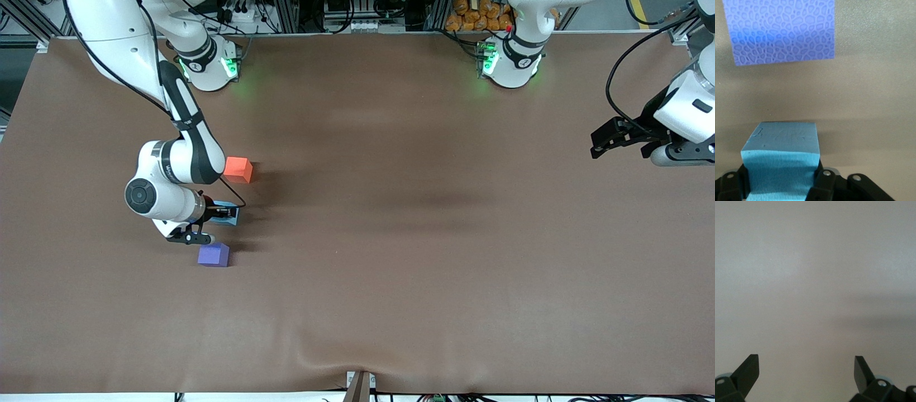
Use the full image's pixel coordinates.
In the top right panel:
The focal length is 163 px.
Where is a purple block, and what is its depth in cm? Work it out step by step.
Location: (783, 32)
Edge pixels: (728, 33), (834, 33)
Apparent span = 834 - 728 = 106 px
Physical span ~ 5.7 cm
Distance = focal length * physical span / apparent span = 163 * 5.7 / 106 = 8.8 cm
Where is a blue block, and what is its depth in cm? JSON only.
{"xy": [781, 163], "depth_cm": 12.0}
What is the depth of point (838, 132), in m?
0.17
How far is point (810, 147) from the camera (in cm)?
12.5
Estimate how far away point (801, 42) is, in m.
0.09
